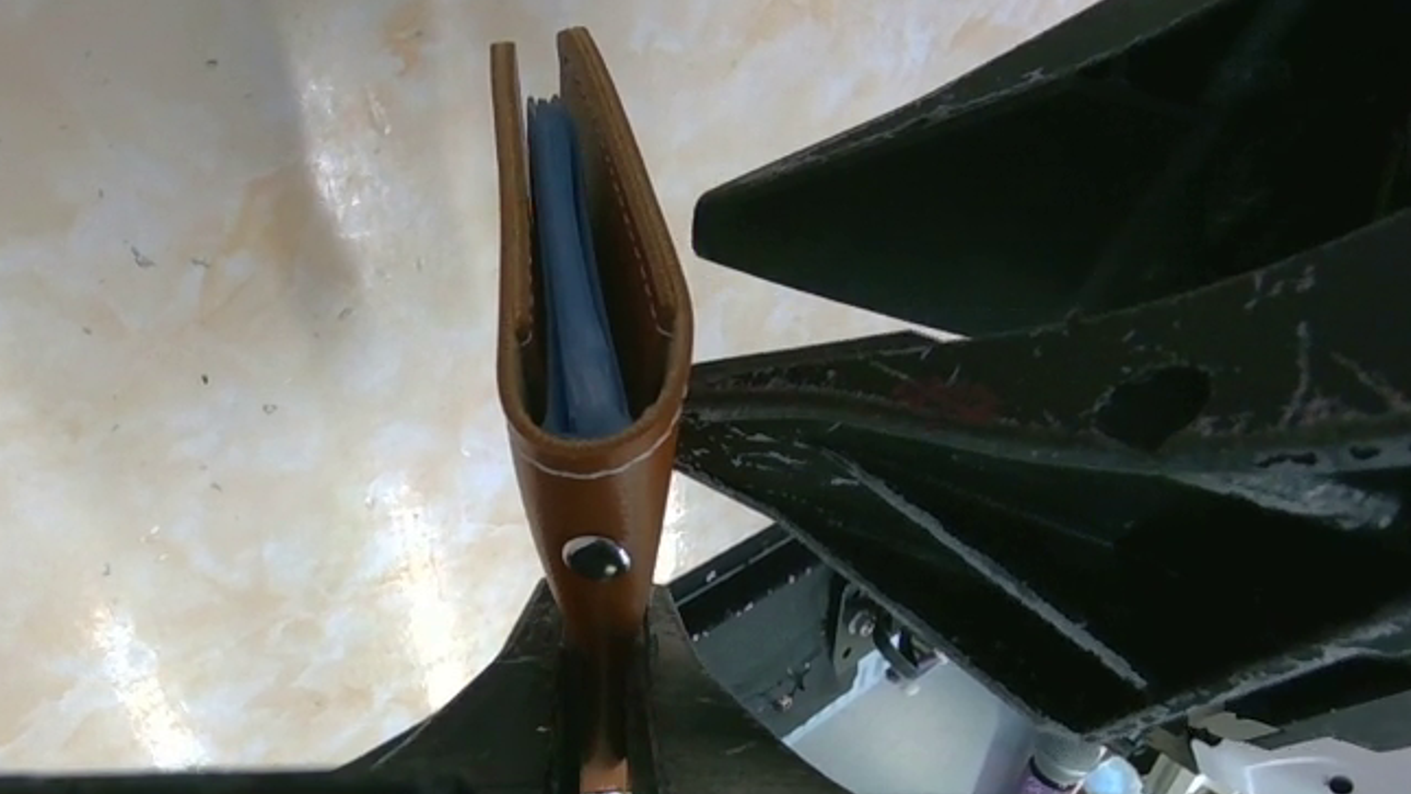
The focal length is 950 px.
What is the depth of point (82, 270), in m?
0.184
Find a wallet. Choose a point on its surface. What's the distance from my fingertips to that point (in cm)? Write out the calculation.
Where the fingertips would meet: at (604, 608), depth ≈ 14.9 cm
Wallet: at (591, 278), depth ≈ 10.3 cm
Forward = object depth − fingertip depth = 10.3 − 14.9 = -4.6 cm
Right of the fingertips ≈ -0.1 cm
Down from the fingertips ≈ -4.2 cm
Straight-line distance = √(forward² + right² + down²) = √((-4.6)² + (-0.1)² + (-4.2)²) = 6.2 cm
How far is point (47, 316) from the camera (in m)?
0.184
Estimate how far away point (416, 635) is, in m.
0.293
